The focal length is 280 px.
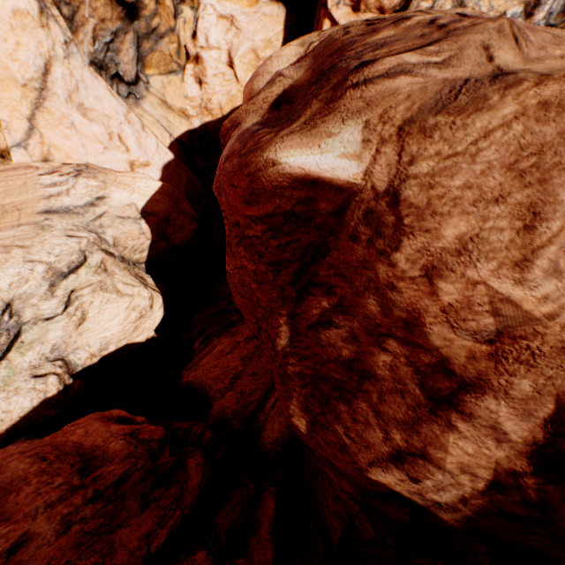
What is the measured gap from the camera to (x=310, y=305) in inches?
211

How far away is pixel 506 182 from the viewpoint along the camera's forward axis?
3.59 metres

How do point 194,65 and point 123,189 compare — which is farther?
point 194,65

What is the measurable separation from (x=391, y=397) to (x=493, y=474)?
5.99 ft

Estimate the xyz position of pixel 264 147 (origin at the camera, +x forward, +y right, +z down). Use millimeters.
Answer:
(5258, -337, -2506)

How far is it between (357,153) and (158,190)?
382 inches

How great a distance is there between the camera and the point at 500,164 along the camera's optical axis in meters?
3.63

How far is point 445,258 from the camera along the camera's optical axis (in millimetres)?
3686

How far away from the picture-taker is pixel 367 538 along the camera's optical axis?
6574mm

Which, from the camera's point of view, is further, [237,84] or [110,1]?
[237,84]

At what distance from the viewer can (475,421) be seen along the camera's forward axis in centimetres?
405

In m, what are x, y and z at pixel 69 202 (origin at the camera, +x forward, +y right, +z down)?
(9.61, -7.25, -2.72)

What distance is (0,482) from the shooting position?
19.1 feet

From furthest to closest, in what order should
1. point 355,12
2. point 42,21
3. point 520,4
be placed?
point 355,12 > point 520,4 > point 42,21

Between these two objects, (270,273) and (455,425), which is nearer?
(455,425)

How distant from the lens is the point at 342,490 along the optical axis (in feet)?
22.6

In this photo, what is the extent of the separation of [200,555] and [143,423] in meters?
3.97

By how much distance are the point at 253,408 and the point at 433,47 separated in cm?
1281

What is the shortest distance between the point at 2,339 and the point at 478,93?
11935 mm

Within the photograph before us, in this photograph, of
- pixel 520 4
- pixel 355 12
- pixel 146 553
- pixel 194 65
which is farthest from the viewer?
pixel 194 65

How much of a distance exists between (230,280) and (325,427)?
15.7 ft

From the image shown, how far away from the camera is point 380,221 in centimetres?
410

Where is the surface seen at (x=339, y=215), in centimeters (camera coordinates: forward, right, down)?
(456, 92, -108)
